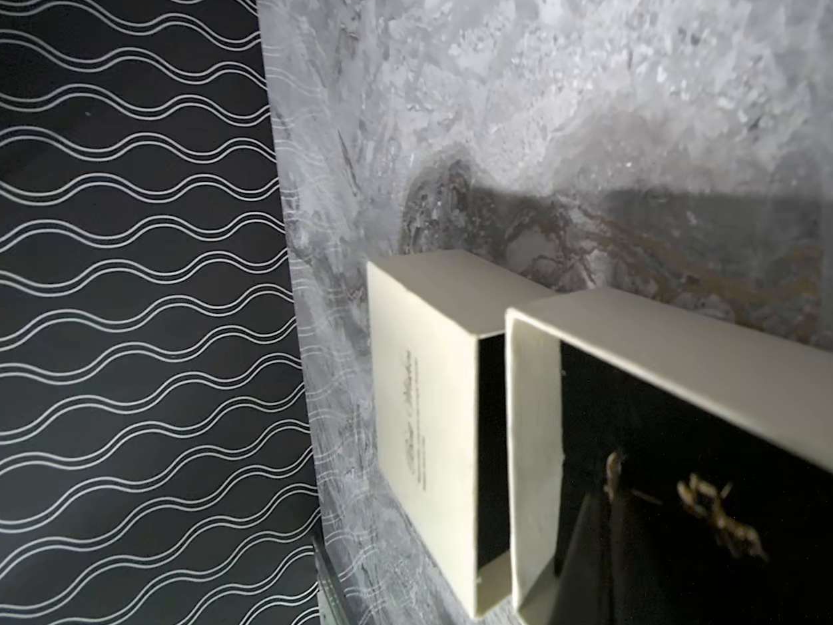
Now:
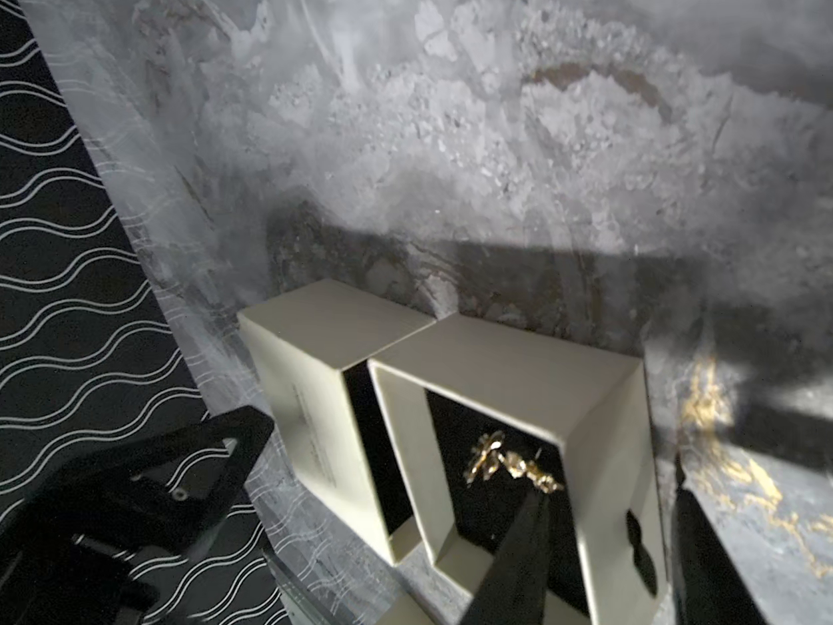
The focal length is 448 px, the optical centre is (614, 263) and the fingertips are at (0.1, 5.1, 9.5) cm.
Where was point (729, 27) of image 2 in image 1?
out of view
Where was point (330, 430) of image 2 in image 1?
[440, 415]
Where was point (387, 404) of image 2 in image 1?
[514, 375]
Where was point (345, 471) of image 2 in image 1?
[444, 473]
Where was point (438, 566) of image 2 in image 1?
[520, 615]
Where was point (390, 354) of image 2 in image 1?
[533, 310]
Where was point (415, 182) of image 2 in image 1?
[607, 127]
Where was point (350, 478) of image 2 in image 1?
[448, 484]
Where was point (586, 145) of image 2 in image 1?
out of view
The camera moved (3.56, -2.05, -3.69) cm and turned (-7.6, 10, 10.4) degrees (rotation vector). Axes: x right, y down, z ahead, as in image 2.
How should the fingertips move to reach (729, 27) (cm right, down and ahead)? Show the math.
In image 1: out of view, so can't triangulate
Estimated depth ~ 7.9 cm
Right of the camera ~ 2.0 cm
Down from the camera ~ -3.9 cm
From the fingertips = (right, down, depth) - fingertips = (2.0, -3.9, 7.9) - (0.1, 5.1, 9.5) = (1.9, -9.0, -1.6) cm
Would the fingertips close on that exact spot? no
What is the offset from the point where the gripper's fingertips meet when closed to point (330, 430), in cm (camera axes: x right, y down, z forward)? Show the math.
In image 1: (440, 415)
Lens distortion: small
With the camera's turn undone = (440, 415) rotated by (7.6, -10, -10.4) degrees = (380, 398)
Shift in x = 380 - 330 = 50 px
Pixels from centre = 380 - 614 = -234 px
Depth = (focal length * move right - pixels from centre * move ahead) / shift = (448 * 3.56 - (-234) * (-3.69)) / 50 = (1594.88 - 863.46) / 50 = 731.42 / 50 = 14.6 cm
Right of the camera ~ -9.3 cm
Down from the camera ~ 5.0 cm
From the fingertips = (right, down, depth) - fingertips = (-9.3, 5.0, 14.6) - (0.1, 5.1, 9.5) = (-9.4, -0.1, 5.1) cm
Would the fingertips close on that exact spot? no
